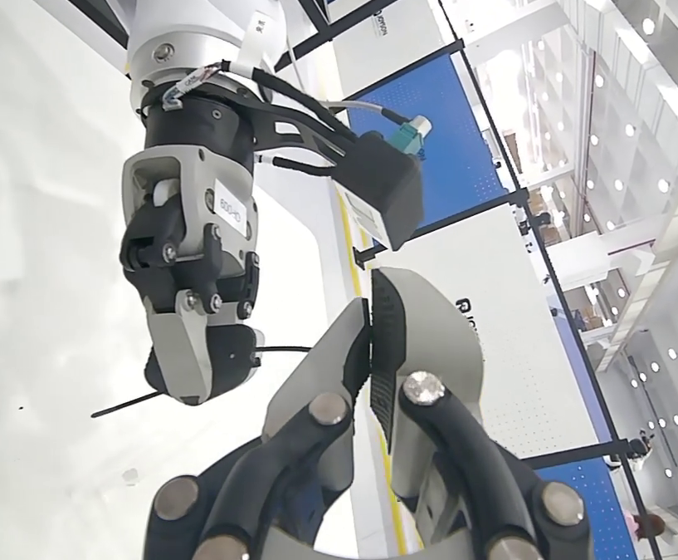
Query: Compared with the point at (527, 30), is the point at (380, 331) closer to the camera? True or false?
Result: True
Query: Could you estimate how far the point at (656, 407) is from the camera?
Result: Around 225.9 inches
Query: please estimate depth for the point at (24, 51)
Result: Around 13.7 inches
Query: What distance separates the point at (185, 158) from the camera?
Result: Around 7.6 inches
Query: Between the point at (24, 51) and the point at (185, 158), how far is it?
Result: Around 11.2 inches
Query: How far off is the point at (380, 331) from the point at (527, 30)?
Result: Around 224.6 inches
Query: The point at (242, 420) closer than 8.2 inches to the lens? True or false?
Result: False
